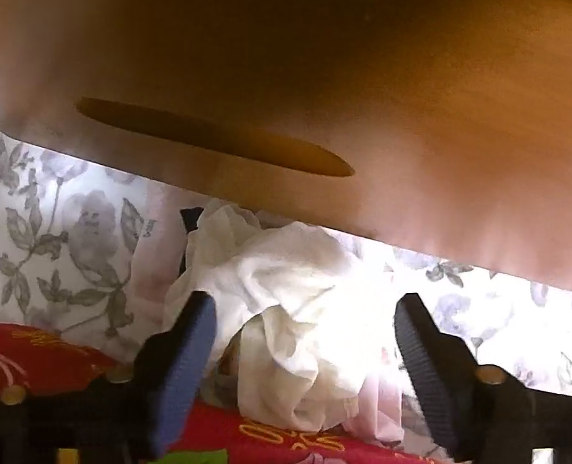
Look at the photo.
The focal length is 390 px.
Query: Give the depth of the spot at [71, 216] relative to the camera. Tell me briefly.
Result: Somewhere near 328mm.
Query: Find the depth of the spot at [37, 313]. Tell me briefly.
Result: Close to 308mm.
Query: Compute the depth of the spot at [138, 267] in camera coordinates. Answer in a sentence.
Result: That's 287mm.
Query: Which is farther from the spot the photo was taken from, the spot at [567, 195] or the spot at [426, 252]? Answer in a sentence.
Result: The spot at [426, 252] is the farther one.
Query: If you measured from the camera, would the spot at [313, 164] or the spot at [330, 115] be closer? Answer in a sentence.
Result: The nearer one is the spot at [330, 115].
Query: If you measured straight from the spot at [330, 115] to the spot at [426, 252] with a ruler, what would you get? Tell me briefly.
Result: Best guess: 103mm.
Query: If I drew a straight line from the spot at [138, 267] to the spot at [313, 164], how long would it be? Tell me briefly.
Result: Around 220mm, point to point.
